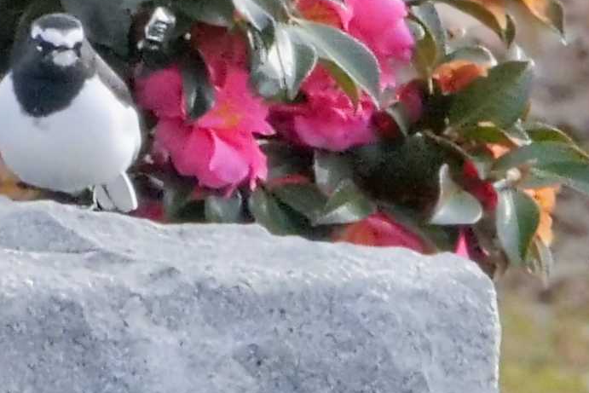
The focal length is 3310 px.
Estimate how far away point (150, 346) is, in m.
1.284
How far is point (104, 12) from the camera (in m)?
1.649
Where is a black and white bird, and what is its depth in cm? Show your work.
Position in the image: (67, 115)
Opposite edges: (31, 23), (118, 210)
Size in pixels = √((118 - 31)² + (210 - 23)²) = 206 px
Real size ≈ 10.0 cm
Depth = focal length · real size / size in pixels = 3310 · 10.0 / 206 = 160.7 cm
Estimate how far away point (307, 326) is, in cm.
129.9
